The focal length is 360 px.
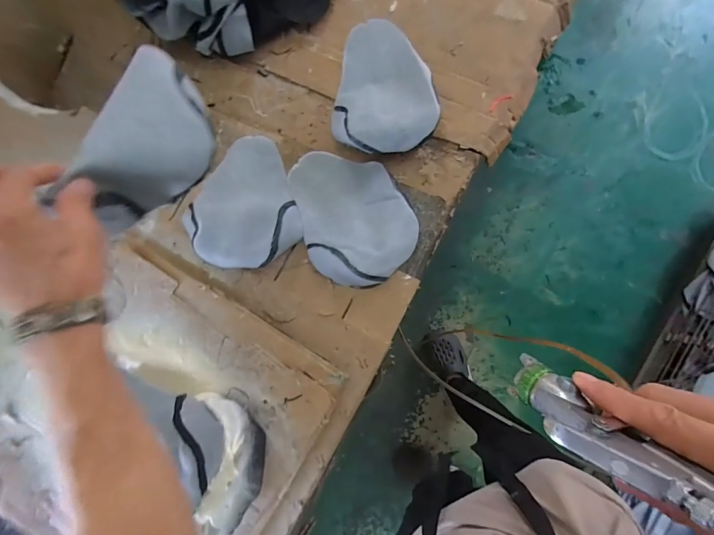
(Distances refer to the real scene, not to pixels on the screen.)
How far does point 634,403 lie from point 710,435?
0.107 ft

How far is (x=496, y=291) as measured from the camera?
4.331 ft

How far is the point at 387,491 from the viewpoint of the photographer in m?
1.32

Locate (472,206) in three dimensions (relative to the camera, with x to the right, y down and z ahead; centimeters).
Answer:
(44.1, -23.3, 136.3)

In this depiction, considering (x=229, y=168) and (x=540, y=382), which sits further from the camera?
(x=229, y=168)

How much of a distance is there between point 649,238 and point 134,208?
5.151 feet

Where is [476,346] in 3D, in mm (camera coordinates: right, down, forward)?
(438, 290, 1304)

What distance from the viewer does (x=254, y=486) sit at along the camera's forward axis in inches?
22.00

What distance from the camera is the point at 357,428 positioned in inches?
53.56

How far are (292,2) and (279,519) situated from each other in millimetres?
1001

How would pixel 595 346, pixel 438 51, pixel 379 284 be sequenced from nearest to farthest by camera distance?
pixel 379 284 < pixel 438 51 < pixel 595 346

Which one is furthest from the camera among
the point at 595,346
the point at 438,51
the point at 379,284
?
the point at 595,346

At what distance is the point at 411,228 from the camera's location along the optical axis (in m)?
0.64

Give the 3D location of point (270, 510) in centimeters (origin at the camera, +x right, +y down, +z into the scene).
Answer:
(-15.2, 42.6, 62.4)

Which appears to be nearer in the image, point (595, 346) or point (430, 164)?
point (430, 164)

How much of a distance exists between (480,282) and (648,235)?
0.61 m

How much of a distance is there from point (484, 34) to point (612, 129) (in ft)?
3.26

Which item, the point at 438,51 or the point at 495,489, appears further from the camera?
the point at 438,51

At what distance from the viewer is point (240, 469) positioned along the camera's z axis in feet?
1.82

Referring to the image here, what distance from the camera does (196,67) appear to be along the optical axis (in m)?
0.78

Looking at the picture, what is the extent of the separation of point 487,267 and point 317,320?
90.4cm

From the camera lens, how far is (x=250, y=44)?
0.72 metres

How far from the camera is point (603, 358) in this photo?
1.23 m
